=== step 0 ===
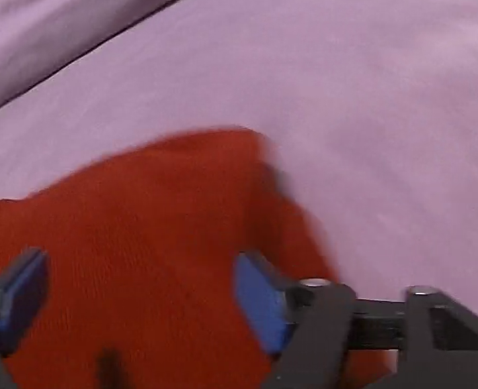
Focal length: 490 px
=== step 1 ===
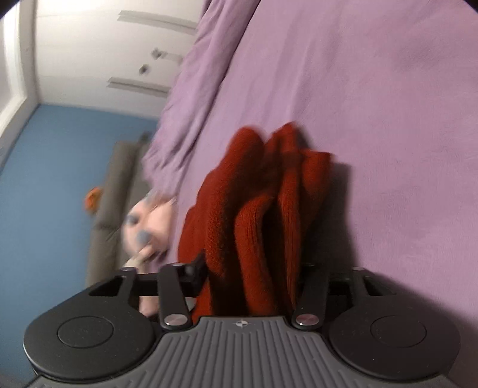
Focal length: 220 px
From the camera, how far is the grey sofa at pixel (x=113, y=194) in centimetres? 154
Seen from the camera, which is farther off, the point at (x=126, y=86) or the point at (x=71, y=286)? point at (x=126, y=86)
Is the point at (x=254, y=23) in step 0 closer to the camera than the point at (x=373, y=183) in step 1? No
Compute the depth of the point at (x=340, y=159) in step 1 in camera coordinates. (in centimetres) 13
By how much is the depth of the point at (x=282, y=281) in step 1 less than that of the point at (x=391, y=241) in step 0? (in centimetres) 11
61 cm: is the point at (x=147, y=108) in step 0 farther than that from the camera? No
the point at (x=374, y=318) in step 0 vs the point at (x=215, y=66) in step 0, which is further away point at (x=215, y=66) in step 0
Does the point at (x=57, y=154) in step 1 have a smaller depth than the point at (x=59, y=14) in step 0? No
